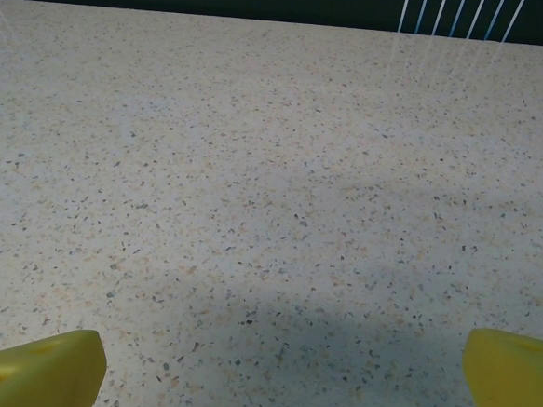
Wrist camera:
1. what is distance of point 333,130 to the camera
(a) 180 mm
(b) 281 mm
(c) 439 mm
b
2. how much farther is point 60,111 compared to point 540,196
(a) 33 mm
(b) 61 mm
(c) 111 mm
b
3. Point 43,62 — depth?
(a) 347 mm
(b) 672 mm
a
